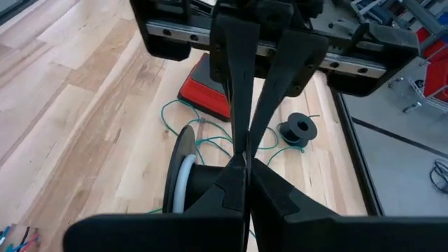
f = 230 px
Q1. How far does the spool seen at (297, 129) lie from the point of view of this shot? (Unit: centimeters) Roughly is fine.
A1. 45cm

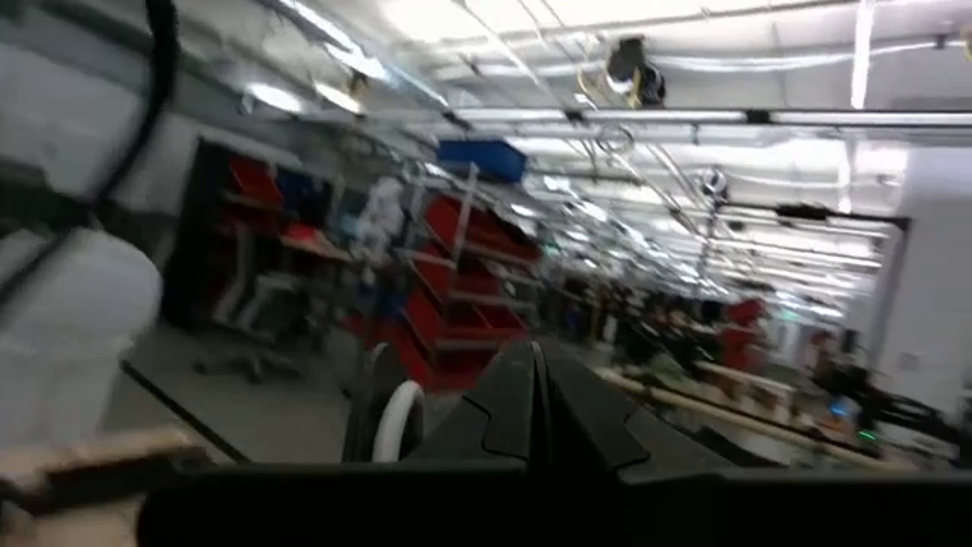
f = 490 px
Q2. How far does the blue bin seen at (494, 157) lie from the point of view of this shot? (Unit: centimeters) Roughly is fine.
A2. 314cm

